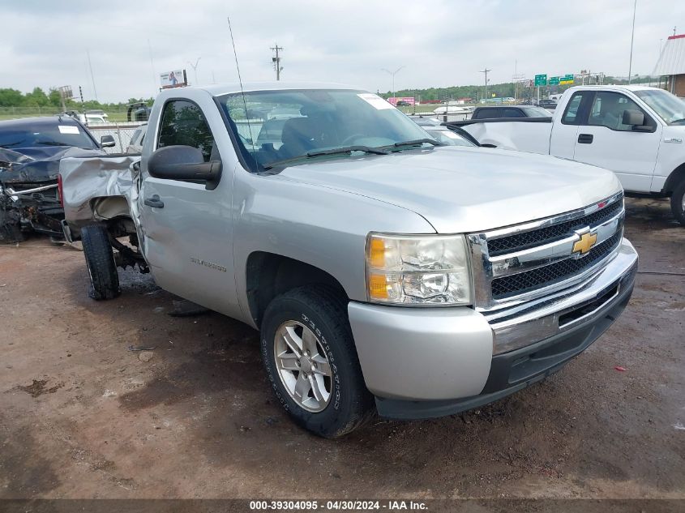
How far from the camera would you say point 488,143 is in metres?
9.66

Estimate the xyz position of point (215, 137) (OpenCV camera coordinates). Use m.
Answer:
(-0.78, -0.73, 3.54)

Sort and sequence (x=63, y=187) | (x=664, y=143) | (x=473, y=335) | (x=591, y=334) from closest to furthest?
(x=473, y=335) → (x=591, y=334) → (x=63, y=187) → (x=664, y=143)

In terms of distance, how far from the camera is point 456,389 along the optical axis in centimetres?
244

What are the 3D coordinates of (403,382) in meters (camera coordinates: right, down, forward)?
(0.26, 0.54, 2.47)

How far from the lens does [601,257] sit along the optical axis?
313 centimetres

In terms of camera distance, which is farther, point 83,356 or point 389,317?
point 83,356

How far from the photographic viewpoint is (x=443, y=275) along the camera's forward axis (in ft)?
7.98

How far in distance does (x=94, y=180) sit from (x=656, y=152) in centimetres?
707

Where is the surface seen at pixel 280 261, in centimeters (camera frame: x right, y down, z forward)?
(-34, 3, 322)

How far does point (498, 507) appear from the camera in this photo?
2.53m

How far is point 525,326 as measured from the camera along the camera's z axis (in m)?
2.48

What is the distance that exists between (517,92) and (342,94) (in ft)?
172

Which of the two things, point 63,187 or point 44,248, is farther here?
point 44,248

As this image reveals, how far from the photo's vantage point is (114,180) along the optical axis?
5.42 metres

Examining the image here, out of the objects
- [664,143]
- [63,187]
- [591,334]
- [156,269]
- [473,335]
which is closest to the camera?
[473,335]

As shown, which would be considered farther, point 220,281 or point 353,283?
point 220,281

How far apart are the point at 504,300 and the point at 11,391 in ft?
10.8

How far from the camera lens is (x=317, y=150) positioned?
3.52 meters

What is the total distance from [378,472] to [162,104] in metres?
2.96

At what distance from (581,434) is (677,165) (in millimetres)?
5999

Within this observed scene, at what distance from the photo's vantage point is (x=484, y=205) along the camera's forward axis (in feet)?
8.15

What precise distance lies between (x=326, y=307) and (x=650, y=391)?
2136mm
